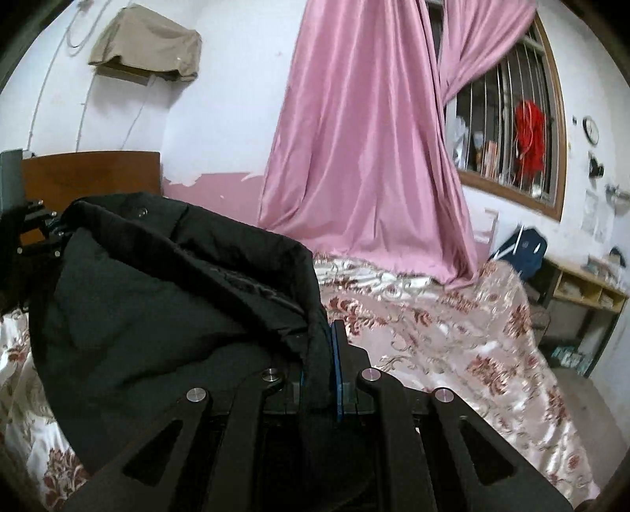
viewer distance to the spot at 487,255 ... 1087 mm
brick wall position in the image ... Not in view
